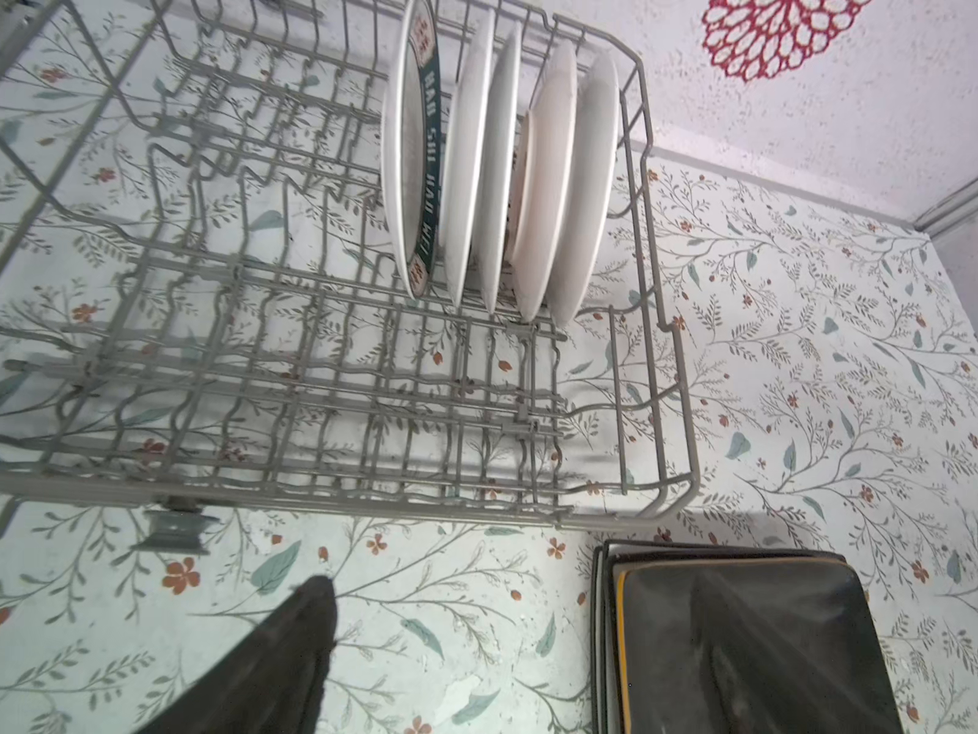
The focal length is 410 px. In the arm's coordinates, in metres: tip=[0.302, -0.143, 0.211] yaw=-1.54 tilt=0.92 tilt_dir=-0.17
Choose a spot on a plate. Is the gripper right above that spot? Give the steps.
Plate: pixel (412, 118)
Spot straight below the gripper: (432, 579)
Error right in the image ≈ -0.042 m
Error up in the image ≈ 0.211 m
Image right, in the arm's axes = (cos(yaw), sin(yaw)) = (cos(-1.54), sin(-1.54)) = (0.031, -1.000)
Image up, in the arm's axes = (-sin(yaw), cos(yaw)) = (1.000, 0.031)
Move = error right × image right + error up × image up = -0.042 × (0.031, -1.000) + 0.211 × (1.000, 0.031) = (0.210, 0.049) m
Target = tip + move = (0.302, -0.143) + (0.210, 0.049) = (0.512, -0.094) m
Distance to move = √(0.210² + 0.049²) = 0.216 m
Lined up (within 0.02 m)? 0.216 ≥ 0.02, so no
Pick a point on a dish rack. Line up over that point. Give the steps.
Dish rack: pixel (253, 375)
Spot straight below the gripper: (432, 579)
Error right in the image ≈ -0.132 m
Error up in the image ≈ 0.121 m
Image right, in the arm's axes = (cos(yaw), sin(yaw)) = (cos(-1.54), sin(-1.54)) = (0.031, -1.000)
Image up, in the arm's axes = (-sin(yaw), cos(yaw)) = (1.000, 0.031)
Move = error right × image right + error up × image up = -0.132 × (0.031, -1.000) + 0.121 × (1.000, 0.031) = (0.117, 0.136) m
Target = tip + move = (0.302, -0.143) + (0.117, 0.136) = (0.419, -0.007) m
Distance to move = √(0.117² + 0.136²) = 0.179 m
Lined up to begin with (within 0.02 m)? 0.179 ≥ 0.02, so no
